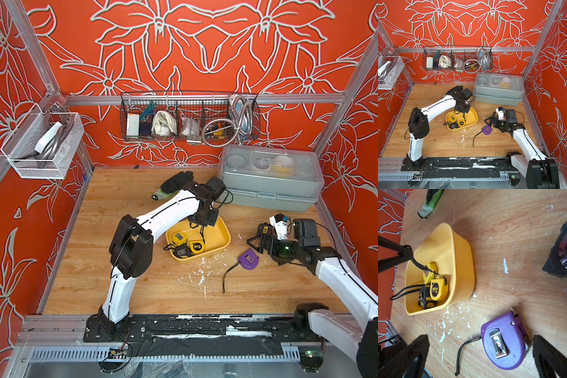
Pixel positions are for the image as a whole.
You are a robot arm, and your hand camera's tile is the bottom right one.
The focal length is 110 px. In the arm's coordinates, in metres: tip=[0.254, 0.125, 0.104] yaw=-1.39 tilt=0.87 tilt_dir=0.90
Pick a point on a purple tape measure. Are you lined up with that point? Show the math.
Purple tape measure: pixel (502, 342)
Where the gripper would land if it went straight down: (511, 327)
Error right in the picture: about -0.014 m
Error up in the picture: about -0.021 m
Picture right, in the arm's axes = (cos(yaw), sin(yaw)) = (cos(-1.39), sin(-1.39)) = (0.180, -0.984)
Picture up, in the arm's axes = (-sin(yaw), cos(yaw)) = (0.984, 0.180)
Move = error right * picture right + error up * picture up = -0.014 * (0.180, -0.984) + (-0.021) * (0.984, 0.180) = (-0.023, 0.010) m
Target = tip + move = (0.254, 0.125) + (-0.023, 0.010) = (0.231, 0.135) m
Distance to move = sqrt((-0.023)^2 + 0.010^2) = 0.025 m
Lined up (within 0.02 m)? 0.025 >= 0.02, so no
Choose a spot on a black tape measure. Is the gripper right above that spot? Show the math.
Black tape measure: pixel (423, 295)
Where the gripper would land if it went straight down: (511, 327)
Error right in the picture: about -0.253 m
Error up in the picture: about 0.043 m
Picture right, in the arm's axes = (cos(yaw), sin(yaw)) = (cos(-1.39), sin(-1.39)) = (0.180, -0.984)
Picture up, in the arm's axes = (-sin(yaw), cos(yaw)) = (0.984, 0.180)
Move = error right * picture right + error up * picture up = -0.253 * (0.180, -0.984) + 0.043 * (0.984, 0.180) = (-0.003, 0.257) m
Target = tip + move = (0.254, 0.125) + (-0.003, 0.257) = (0.251, 0.382) m
Distance to move = sqrt((-0.003)^2 + 0.257^2) = 0.257 m
Lined up (within 0.02 m)? 0.257 >= 0.02, so no
